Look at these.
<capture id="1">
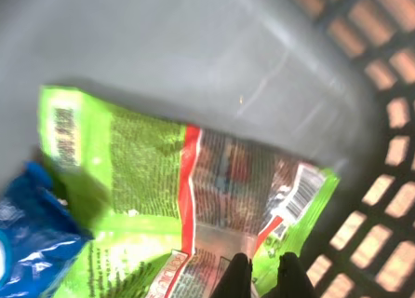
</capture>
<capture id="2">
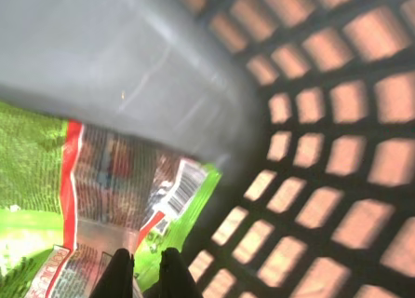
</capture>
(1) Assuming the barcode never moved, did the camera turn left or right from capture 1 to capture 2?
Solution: right
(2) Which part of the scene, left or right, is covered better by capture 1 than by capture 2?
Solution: left
